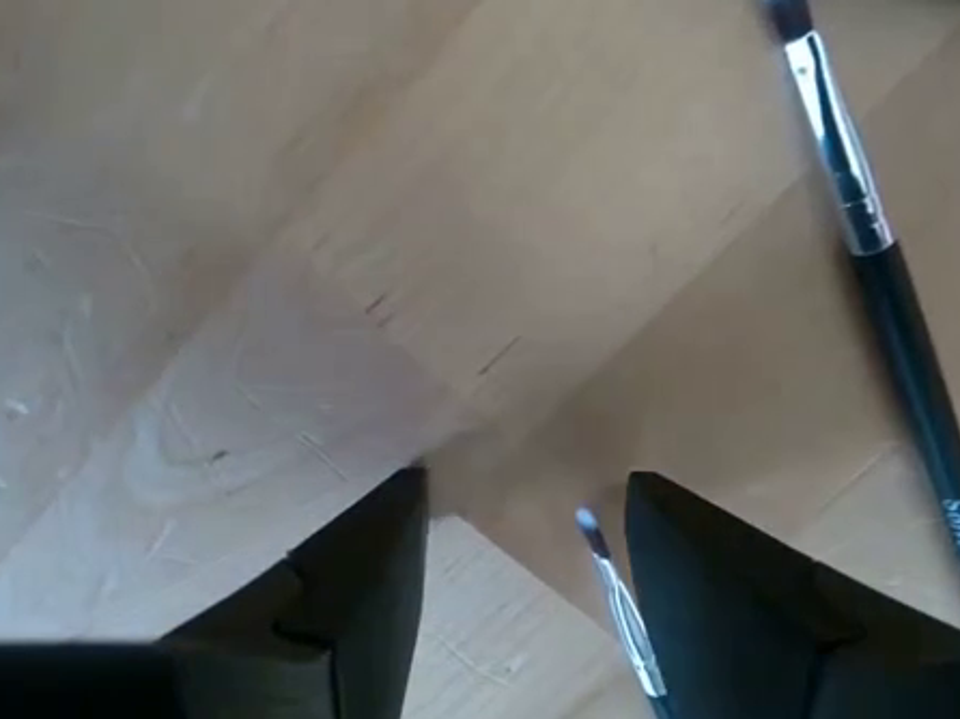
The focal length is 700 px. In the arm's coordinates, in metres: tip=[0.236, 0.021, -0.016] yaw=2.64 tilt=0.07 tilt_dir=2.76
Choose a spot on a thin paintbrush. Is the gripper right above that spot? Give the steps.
Thin paintbrush: pixel (620, 614)
Where the gripper would land: (534, 497)
Gap right in the image: about 0.016 m
Gap up in the image: about -0.023 m
Image right, in the arm's axes = (cos(yaw), sin(yaw)) = (cos(2.64), sin(2.64)) = (-0.877, 0.481)
Image up, in the arm's axes = (-sin(yaw), cos(yaw)) = (-0.481, -0.877)
Move = gap right * image right + gap up * image up = 0.016 * (-0.877, 0.481) + (-0.023) * (-0.481, -0.877) = (-0.003, 0.028) m
Goal = tip + move = (0.236, 0.021) + (-0.003, 0.028) = (0.233, 0.049) m
Length of the move = sqrt((-0.003)^2 + 0.028^2) = 0.028 m
Lined up (within 0.02 m)? 0.028 >= 0.02, so no
